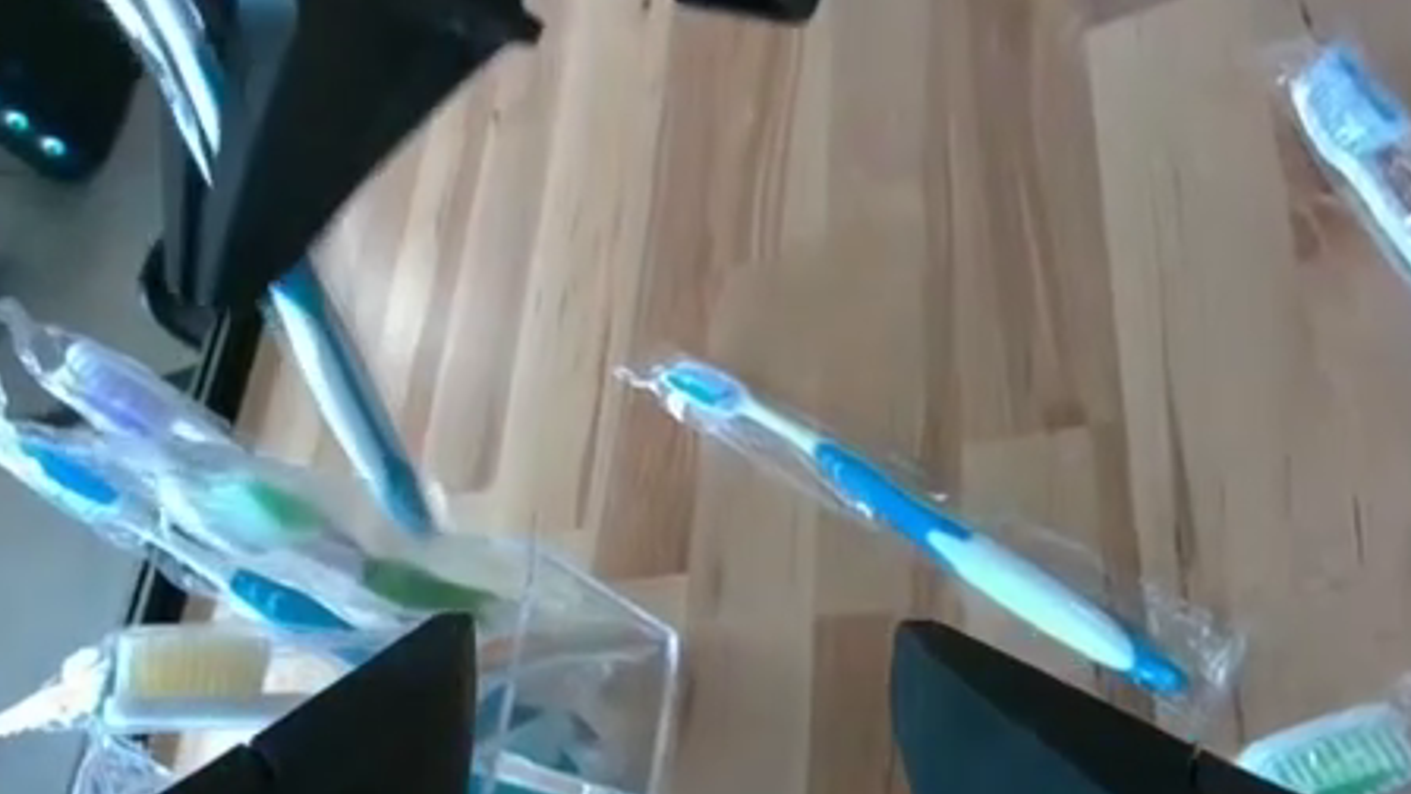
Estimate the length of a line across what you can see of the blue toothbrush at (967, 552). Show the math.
Physical size ≈ 19.0 cm
Edge pixels: (664, 372), (1186, 683)
Apparent size = √((1186 − 664)² + (683 − 372)²) = 608 px
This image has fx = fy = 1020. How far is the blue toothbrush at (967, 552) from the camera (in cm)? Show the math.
Distance = focal length × physical size / apparent size = 1020 × 19.0 / 608 = 31.9 cm
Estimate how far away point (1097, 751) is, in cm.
7.4
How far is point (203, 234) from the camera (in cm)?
18.8
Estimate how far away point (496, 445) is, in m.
0.41
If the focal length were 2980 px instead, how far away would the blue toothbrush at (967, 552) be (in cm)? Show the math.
Distance = focal length × physical size / apparent size = 2980 × 19.0 / 608 = 93.1 cm
